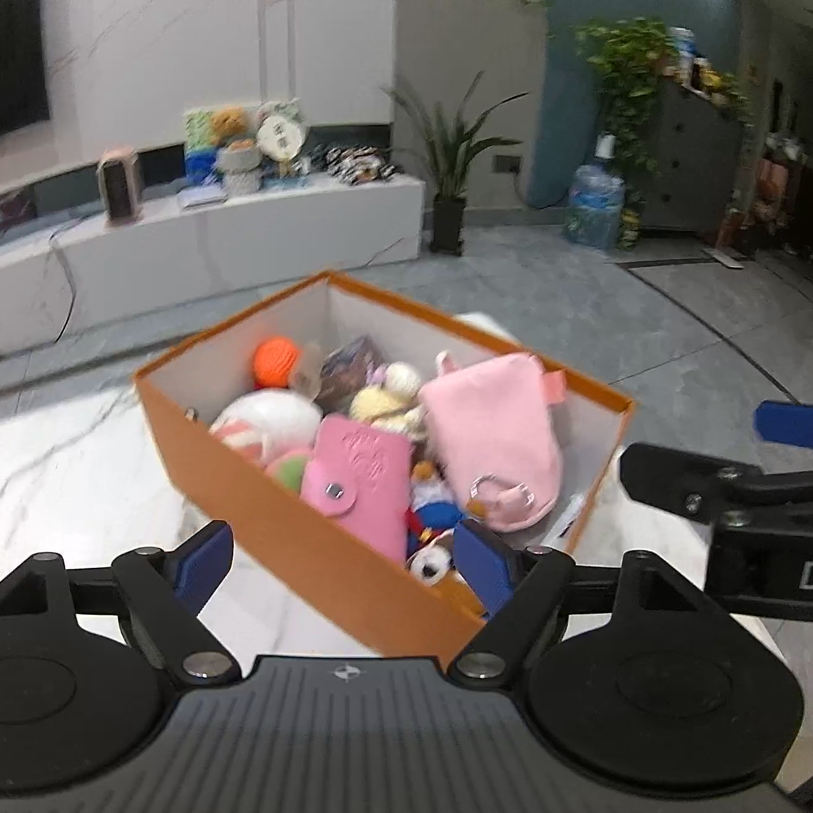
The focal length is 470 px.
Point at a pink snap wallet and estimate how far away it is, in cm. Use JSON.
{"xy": [359, 481], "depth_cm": 29.1}
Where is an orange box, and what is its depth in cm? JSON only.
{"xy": [281, 501], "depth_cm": 23.5}
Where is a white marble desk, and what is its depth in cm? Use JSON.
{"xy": [0, 487], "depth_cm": 36.4}
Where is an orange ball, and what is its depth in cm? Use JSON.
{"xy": [276, 359], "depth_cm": 37.7}
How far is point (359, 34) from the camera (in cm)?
122.7
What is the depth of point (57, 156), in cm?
113.0
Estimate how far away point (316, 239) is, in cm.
146.3
